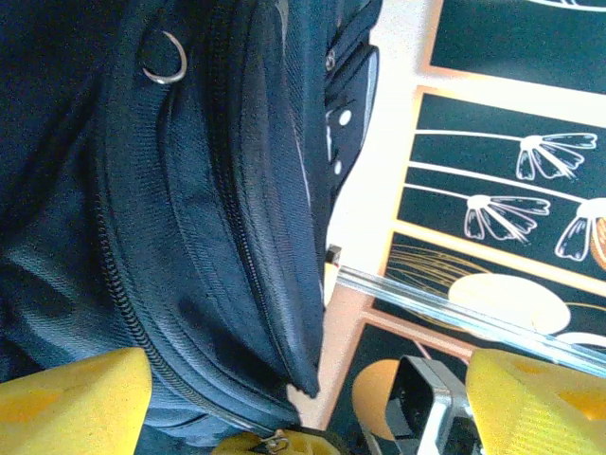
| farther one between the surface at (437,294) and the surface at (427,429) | The surface at (437,294). |
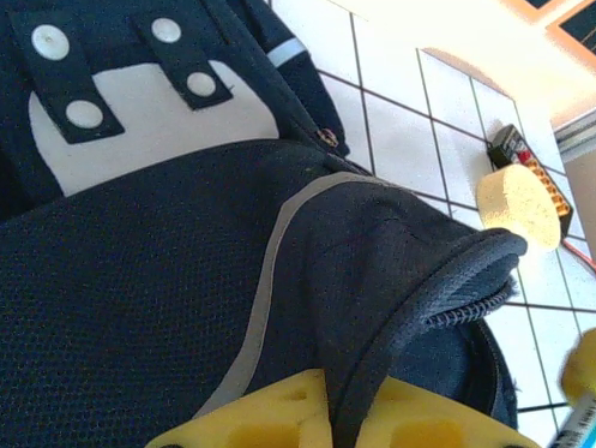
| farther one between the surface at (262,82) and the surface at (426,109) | The surface at (426,109). |
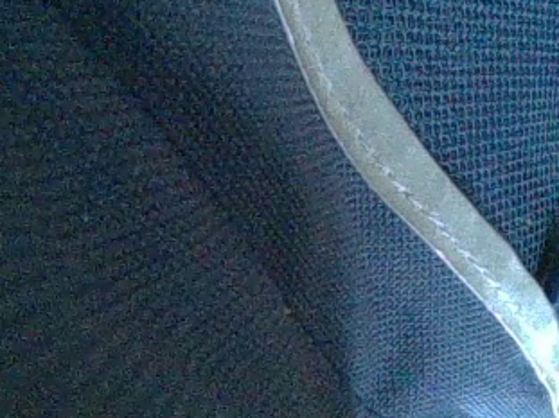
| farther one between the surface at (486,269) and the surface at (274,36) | The surface at (486,269). |
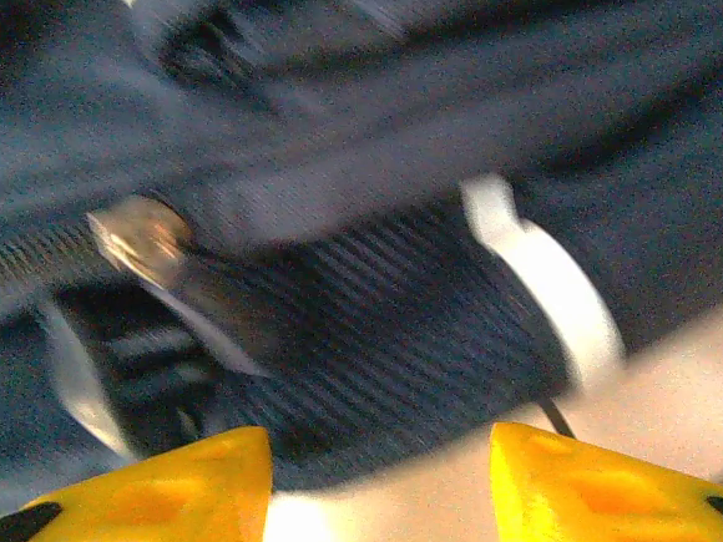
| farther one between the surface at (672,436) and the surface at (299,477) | The surface at (672,436). |
